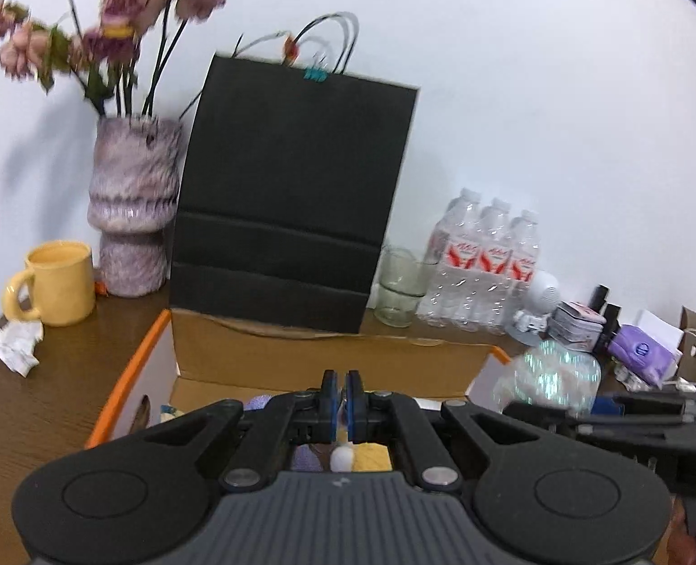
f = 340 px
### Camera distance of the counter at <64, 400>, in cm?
20.3 cm.

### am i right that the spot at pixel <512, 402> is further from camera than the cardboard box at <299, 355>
No.

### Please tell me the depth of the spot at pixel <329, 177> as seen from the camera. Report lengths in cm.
37.8 cm.

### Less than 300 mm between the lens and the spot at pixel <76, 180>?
No.

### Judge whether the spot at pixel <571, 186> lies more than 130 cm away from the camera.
No.

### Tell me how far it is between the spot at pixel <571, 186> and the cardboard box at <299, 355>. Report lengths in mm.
597 mm.

